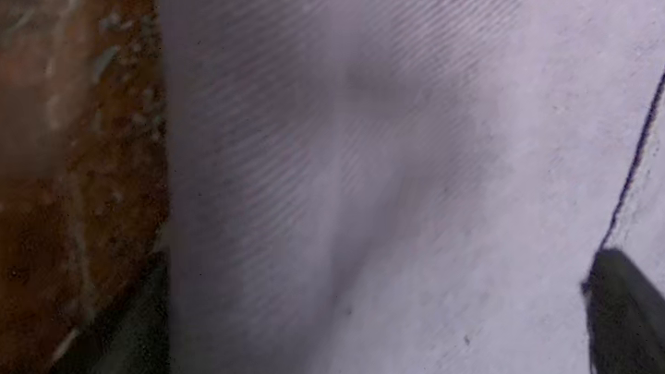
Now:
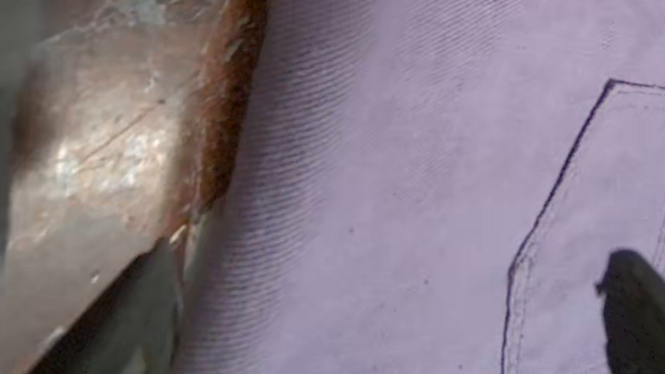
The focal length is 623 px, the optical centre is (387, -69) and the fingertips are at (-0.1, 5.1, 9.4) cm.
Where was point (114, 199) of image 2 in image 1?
out of view
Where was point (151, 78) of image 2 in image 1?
out of view
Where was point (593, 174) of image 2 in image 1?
out of view
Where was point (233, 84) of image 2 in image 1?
[114, 115]
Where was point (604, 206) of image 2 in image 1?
out of view
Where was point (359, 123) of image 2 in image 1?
[333, 143]
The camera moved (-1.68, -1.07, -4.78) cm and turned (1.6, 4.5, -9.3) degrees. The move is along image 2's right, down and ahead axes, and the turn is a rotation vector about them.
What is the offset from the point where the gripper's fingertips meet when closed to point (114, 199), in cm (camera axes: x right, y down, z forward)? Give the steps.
Same point in image 1: out of view, so can't triangulate
Estimated depth ≈ 11.8 cm
Right of the camera ≈ -5.2 cm
Down from the camera ≈ 4.8 cm
From the fingertips = (right, down, depth) − fingertips = (-5.2, 4.8, 11.8) − (-0.1, 5.1, 9.4) = (-5.1, -0.3, 2.4) cm
Between the fingers? no
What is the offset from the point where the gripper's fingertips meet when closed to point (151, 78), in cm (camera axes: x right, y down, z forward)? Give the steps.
Same point in image 1: out of view, so can't triangulate
Estimated depth ≈ 11.9 cm
Right of the camera ≈ -4.5 cm
Down from the camera ≈ 2.6 cm
From the fingertips = (right, down, depth) − fingertips = (-4.5, 2.6, 11.9) − (-0.1, 5.1, 9.4) = (-4.4, -2.5, 2.5) cm
Between the fingers? no
